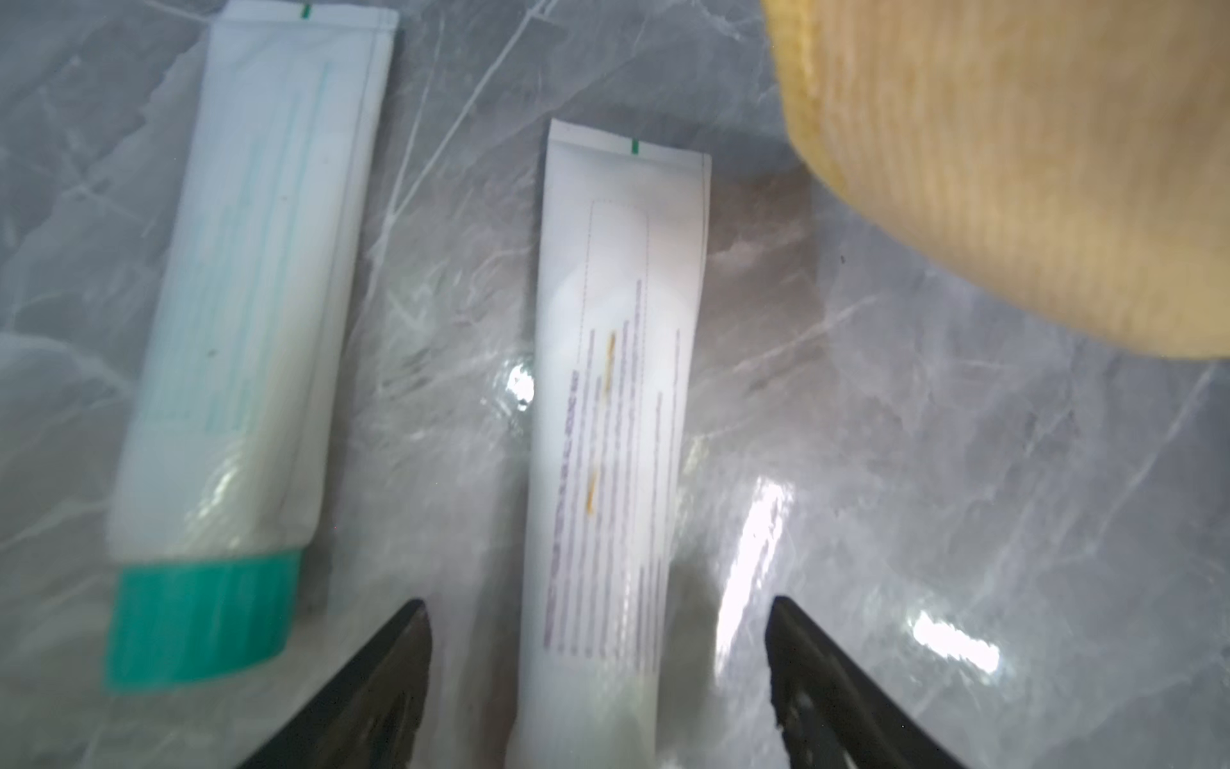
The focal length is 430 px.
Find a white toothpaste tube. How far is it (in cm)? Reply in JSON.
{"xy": [625, 193], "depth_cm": 11.9}
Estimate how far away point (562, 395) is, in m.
0.102
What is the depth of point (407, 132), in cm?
12.8
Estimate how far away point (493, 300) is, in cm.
12.2
